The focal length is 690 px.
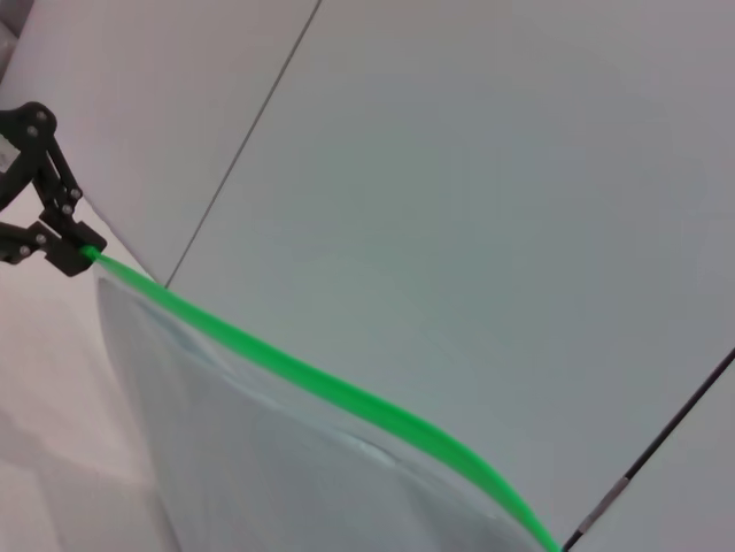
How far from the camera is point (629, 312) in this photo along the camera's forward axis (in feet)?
1.371

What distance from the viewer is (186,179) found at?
25.49 inches

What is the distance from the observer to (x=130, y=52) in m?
0.692

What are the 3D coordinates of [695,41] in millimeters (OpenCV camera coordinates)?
(182, -134, 400)

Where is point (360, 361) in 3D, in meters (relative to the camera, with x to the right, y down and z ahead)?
(-0.012, 0.066, 0.543)

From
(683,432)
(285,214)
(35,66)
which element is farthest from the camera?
(35,66)

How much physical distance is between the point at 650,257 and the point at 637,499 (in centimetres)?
14.2

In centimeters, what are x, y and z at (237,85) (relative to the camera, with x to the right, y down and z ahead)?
(-12.0, -16.7, 60.8)

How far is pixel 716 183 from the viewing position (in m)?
0.390

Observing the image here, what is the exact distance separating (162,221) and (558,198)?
391 millimetres

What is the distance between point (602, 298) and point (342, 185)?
221 mm

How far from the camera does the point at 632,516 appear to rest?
1.358ft

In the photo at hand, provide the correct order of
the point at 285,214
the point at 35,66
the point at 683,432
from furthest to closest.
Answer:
the point at 35,66
the point at 285,214
the point at 683,432

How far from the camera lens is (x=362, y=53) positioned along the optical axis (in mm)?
535

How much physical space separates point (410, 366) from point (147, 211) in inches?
12.87

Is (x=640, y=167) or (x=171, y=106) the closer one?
(x=640, y=167)

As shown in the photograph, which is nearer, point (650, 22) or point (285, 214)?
point (650, 22)

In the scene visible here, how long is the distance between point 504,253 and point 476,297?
1.45 inches

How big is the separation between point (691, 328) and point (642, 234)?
6.1 cm

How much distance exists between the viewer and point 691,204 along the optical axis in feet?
1.304

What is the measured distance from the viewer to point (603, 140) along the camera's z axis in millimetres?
429

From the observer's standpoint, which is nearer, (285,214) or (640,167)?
(640,167)

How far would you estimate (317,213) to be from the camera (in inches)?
22.14
